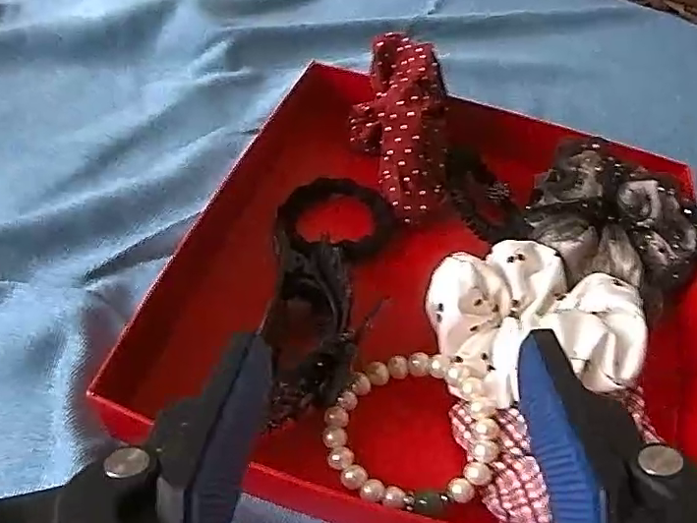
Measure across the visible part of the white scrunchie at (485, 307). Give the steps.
Physical span ≈ 8.3 cm
Edges: (437, 335), (640, 304)
Span in pixels = √((640 − 437)² + (335 − 304)²) = 205 px
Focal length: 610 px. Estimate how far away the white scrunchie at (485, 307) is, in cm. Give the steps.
Distance from the camera = focal length × physical span ÷ span in pixels = 610 × 8.3 ÷ 205 = 24.7 cm
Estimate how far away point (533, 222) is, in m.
0.297
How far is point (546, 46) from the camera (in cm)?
47.3
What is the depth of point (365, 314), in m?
0.268
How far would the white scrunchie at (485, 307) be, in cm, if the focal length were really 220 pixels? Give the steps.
Distance from the camera = focal length × physical span ÷ span in pixels = 220 × 8.3 ÷ 205 = 8.9 cm
